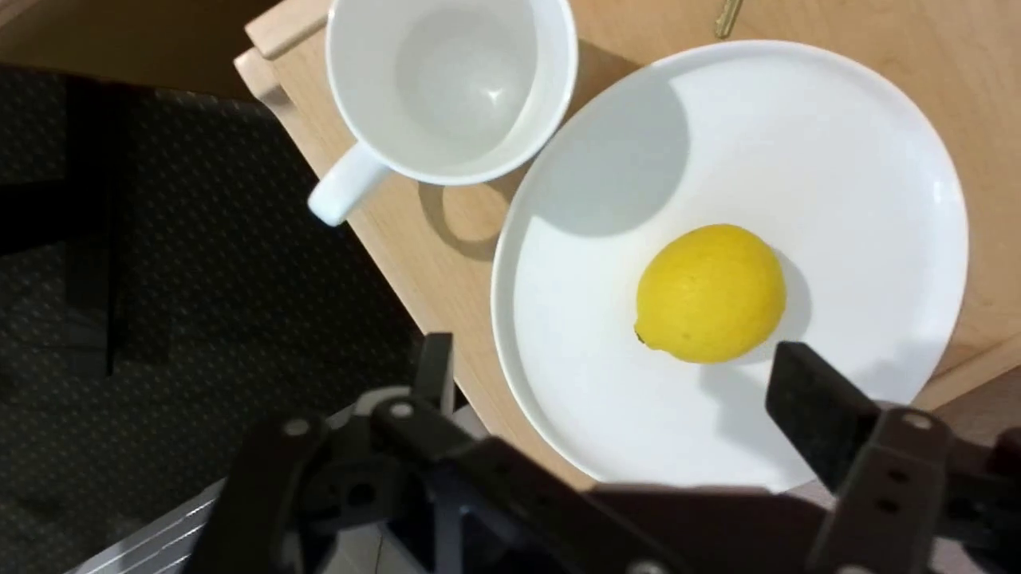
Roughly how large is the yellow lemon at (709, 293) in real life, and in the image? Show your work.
Actual size ≈ 7.0 cm
Edges: (637, 288), (785, 299)
Size in pixels = √((785 − 637)² + (299 − 288)²) = 148 px
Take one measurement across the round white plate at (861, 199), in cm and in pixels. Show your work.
Actual size ≈ 25.7 cm
Edges: (496, 250), (966, 277)
Size in pixels = √((966 − 496)² + (277 − 250)²) = 471 px
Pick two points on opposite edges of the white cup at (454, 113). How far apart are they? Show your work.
Actual size ≈ 8.2 cm
Edges: (340, 113), (565, 113)
Size in pixels = 565 − 340 = 225 px
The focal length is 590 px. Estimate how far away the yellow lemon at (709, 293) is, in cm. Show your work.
Distance from the camera = focal length × actual size ÷ size in pixels = 590 × 7.0 ÷ 148 = 27.9 cm
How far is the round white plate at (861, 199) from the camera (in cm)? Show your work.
Distance from the camera = focal length × actual size ÷ size in pixels = 590 × 25.7 ÷ 471 = 32.2 cm
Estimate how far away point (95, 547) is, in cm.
120.5
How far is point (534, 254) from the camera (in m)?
0.324
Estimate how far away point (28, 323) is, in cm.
105.6
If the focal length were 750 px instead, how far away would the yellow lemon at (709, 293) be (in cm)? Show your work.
Distance from the camera = focal length × actual size ÷ size in pixels = 750 × 7.0 ÷ 148 = 35.5 cm
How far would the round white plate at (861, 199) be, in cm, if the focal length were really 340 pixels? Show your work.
Distance from the camera = focal length × actual size ÷ size in pixels = 340 × 25.7 ÷ 471 = 18.6 cm
